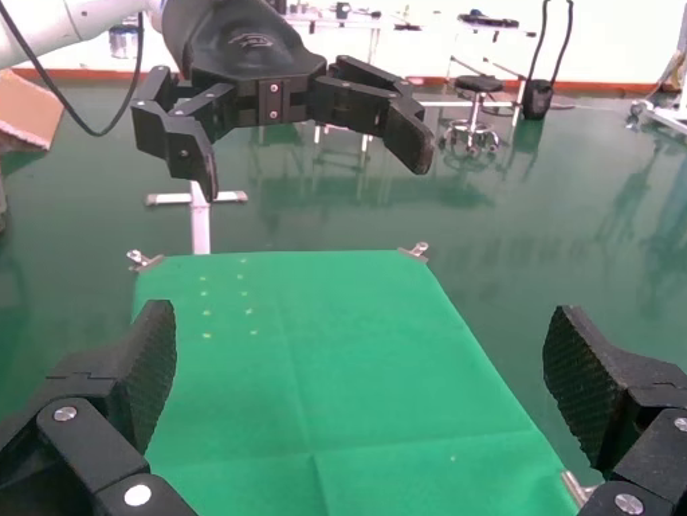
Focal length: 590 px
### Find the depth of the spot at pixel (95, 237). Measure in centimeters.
244.9 cm

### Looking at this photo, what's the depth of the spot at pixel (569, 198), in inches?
123.6 in

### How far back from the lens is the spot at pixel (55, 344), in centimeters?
185.9 cm

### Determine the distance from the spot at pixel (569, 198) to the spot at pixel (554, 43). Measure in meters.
1.770 m

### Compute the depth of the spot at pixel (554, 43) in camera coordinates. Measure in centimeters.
435.9 cm

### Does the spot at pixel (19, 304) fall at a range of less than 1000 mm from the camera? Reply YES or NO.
NO

